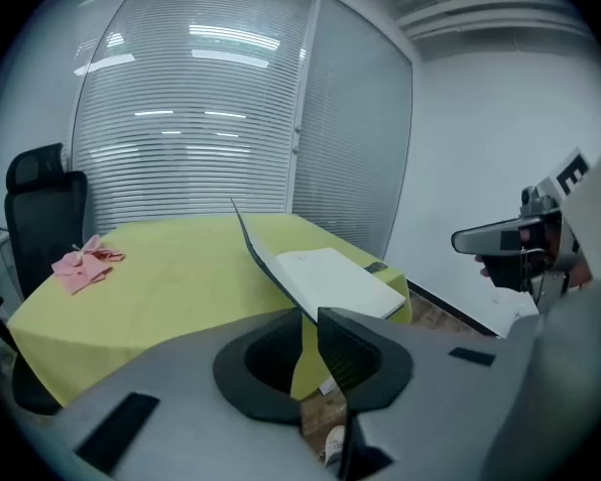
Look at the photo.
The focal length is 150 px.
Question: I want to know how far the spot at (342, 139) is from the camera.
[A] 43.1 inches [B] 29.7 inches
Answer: [B] 29.7 inches

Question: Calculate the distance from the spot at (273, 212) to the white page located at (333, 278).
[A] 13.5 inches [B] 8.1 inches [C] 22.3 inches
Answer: [C] 22.3 inches

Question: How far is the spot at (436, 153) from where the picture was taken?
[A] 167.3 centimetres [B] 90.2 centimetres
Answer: [B] 90.2 centimetres

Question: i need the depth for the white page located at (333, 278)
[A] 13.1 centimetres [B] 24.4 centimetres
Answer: [B] 24.4 centimetres

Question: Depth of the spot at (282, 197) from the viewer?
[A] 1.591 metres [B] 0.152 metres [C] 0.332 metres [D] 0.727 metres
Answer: [D] 0.727 metres

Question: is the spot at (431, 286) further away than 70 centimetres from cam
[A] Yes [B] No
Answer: [A] Yes

